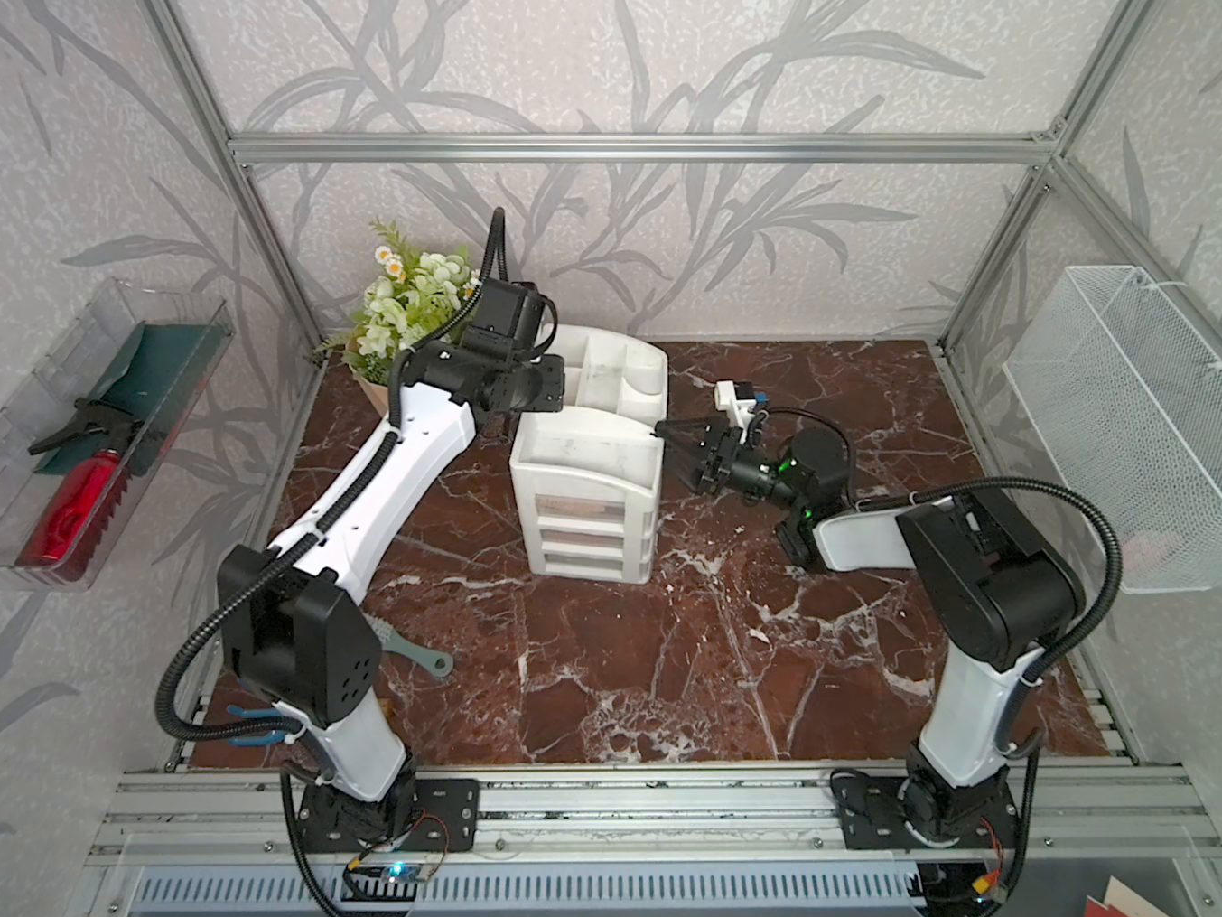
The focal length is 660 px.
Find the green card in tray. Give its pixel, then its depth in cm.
(162, 365), 77.7 cm
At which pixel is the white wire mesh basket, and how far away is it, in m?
(1198, 463), 0.618 m
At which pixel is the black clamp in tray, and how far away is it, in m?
(117, 425), 0.666 m
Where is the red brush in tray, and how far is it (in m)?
(67, 538), 0.566 m
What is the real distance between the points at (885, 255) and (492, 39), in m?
0.722
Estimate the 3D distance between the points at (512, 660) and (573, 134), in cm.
73.6
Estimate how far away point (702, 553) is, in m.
0.965
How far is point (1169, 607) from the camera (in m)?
0.800
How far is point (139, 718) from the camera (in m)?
0.808
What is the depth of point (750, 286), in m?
1.194
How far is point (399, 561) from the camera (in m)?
0.955
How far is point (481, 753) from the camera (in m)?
0.799
